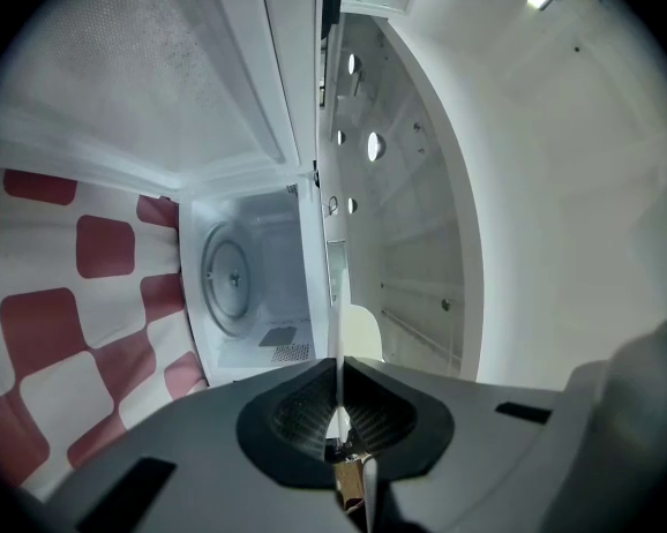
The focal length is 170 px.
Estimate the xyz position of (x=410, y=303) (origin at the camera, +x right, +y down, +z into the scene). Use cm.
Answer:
(214.7, 104.4, 459.2)

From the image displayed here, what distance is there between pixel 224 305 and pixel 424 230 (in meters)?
4.17

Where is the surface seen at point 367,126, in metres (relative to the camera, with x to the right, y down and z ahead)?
(1.107, -4.601, 4.806)

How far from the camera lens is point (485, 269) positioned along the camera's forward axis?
1057 mm

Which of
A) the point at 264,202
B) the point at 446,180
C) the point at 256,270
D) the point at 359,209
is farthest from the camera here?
the point at 359,209

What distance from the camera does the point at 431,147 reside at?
281.0 cm

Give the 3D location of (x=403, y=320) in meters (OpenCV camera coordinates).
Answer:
(2.147, 1.645, 5.021)

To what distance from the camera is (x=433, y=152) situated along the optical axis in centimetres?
281.3

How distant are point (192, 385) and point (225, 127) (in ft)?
1.23

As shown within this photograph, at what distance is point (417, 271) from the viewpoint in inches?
163.92

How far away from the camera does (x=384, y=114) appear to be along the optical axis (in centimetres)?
395.9

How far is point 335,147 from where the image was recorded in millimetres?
5503

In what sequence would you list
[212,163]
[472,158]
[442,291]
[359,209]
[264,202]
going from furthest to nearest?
[359,209], [442,291], [472,158], [264,202], [212,163]

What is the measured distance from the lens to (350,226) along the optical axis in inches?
233.07

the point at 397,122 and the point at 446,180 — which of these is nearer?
the point at 446,180

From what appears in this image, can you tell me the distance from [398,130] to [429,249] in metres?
3.09

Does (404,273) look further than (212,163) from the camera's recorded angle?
Yes

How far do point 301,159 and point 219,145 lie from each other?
9.3 centimetres

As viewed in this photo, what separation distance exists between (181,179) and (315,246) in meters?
0.21

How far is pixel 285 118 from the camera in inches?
4.42

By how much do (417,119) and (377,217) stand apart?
3.35 meters

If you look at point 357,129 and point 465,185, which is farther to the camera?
point 357,129

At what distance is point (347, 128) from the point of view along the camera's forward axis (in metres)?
5.25
